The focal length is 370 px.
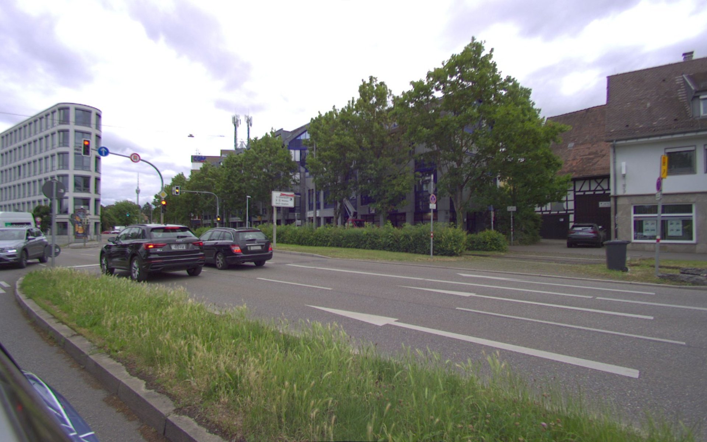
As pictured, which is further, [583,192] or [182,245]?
[583,192]

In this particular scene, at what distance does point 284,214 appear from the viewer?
55660 mm

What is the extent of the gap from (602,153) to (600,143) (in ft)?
5.44

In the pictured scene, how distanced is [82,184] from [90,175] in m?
1.70

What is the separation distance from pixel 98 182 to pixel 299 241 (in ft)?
163

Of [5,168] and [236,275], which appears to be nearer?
[236,275]

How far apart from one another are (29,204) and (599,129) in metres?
86.9

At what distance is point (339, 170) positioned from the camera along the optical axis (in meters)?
35.9

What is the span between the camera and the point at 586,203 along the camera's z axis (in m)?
35.7

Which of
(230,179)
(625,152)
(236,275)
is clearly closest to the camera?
(236,275)

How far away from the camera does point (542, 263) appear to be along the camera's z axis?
1620 centimetres

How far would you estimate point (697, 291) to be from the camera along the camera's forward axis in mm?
8559

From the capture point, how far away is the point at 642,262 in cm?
1583

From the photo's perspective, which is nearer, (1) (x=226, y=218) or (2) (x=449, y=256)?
(2) (x=449, y=256)

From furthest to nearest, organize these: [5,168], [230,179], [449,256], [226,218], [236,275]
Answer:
[5,168] → [226,218] → [230,179] → [449,256] → [236,275]

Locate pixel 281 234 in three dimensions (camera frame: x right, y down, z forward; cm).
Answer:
(-586, 125, 3220)

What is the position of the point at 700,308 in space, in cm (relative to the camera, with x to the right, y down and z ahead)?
(632, 154, 658)

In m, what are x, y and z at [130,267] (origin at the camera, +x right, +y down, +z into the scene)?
(-6.18, 1.33, 10.45)

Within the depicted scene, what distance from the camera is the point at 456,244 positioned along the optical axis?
1807 centimetres

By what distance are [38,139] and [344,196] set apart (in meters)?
59.7

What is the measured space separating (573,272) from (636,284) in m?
2.73

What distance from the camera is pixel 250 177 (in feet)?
164

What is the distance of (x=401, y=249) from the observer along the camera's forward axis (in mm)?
20782
